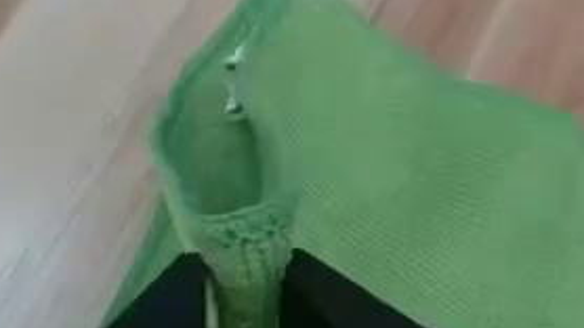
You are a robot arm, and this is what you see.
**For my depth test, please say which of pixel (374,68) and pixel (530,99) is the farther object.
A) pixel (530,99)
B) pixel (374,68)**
A

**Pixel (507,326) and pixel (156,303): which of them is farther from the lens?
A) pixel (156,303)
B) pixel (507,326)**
B

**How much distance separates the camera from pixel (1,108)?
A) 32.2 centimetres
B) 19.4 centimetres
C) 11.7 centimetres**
B

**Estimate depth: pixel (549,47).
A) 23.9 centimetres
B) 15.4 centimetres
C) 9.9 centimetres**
A

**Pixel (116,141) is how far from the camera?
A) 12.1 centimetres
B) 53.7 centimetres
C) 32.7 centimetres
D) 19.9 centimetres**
D

